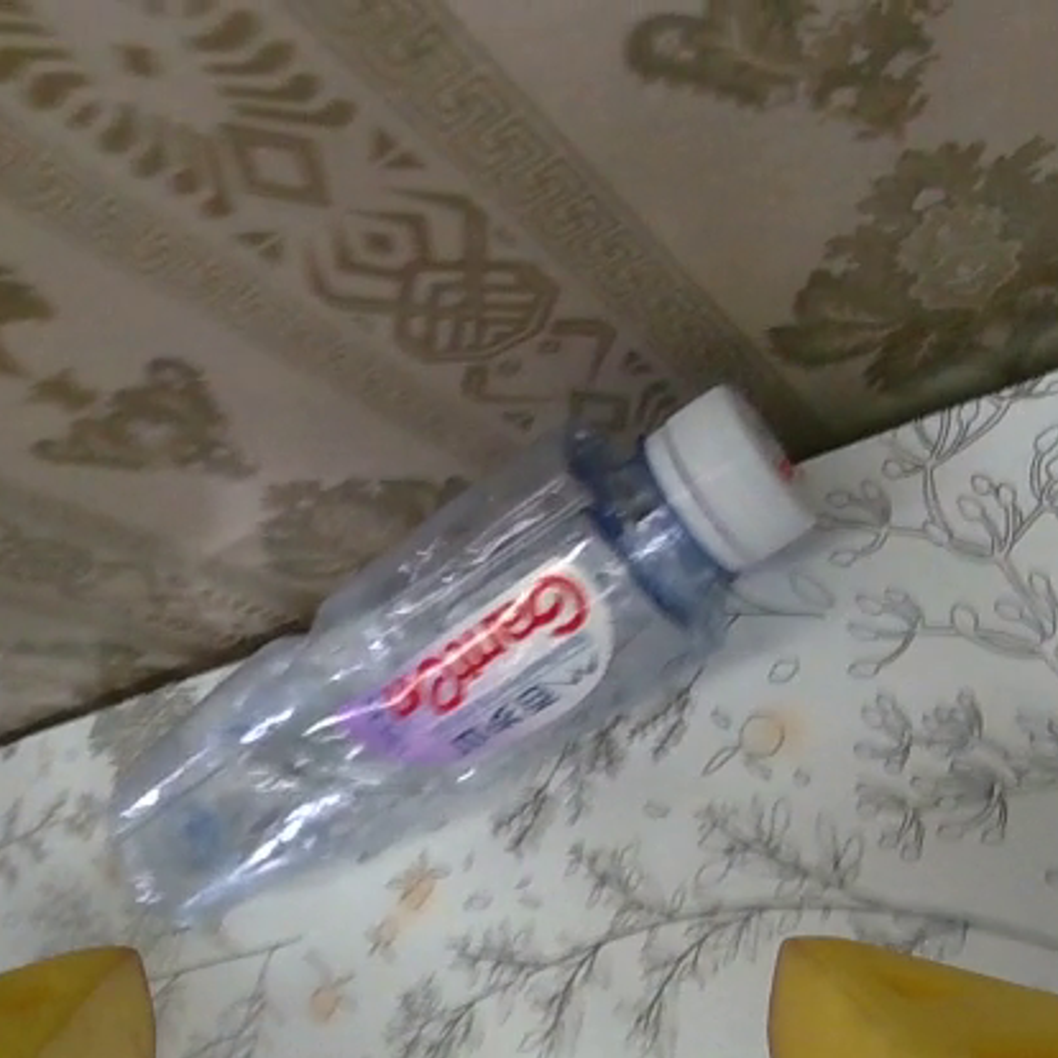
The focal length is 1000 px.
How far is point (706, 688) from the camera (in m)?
0.213
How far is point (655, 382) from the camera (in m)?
0.200
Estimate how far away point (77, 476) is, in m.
0.219
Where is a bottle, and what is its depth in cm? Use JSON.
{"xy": [558, 594], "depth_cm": 18.4}
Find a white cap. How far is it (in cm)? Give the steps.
Location: (716, 461)
Endpoints: (680, 409), (773, 550)
Span in the image = √((773 − 680)² + (550 − 409)²) = 169 px
Real span ≈ 3.1 cm
Depth = focal length × real span ÷ span in the image = 1000 × 3.1 ÷ 169 = 18.3 cm
